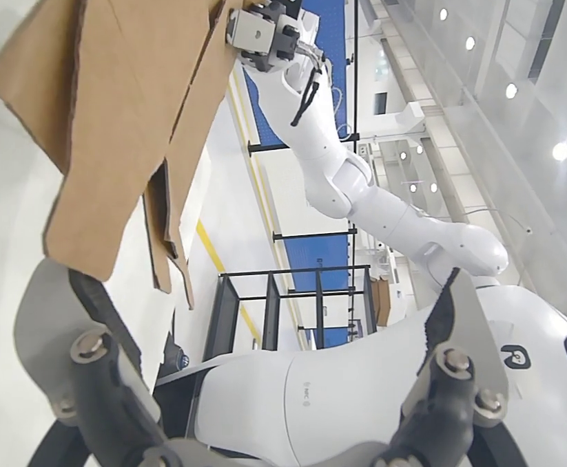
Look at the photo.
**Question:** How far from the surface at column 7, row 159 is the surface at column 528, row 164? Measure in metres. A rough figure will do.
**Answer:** approx. 5.22 m

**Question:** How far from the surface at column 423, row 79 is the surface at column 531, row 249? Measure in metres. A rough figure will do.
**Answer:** approx. 3.58 m

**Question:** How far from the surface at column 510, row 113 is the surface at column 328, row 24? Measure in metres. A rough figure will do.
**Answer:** approx. 3.17 m

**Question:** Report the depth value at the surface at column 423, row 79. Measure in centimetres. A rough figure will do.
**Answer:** approx. 603 cm

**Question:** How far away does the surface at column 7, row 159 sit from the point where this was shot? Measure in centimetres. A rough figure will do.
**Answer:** approx. 24 cm

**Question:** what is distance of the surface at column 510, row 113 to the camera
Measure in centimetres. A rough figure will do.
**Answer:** approx. 438 cm

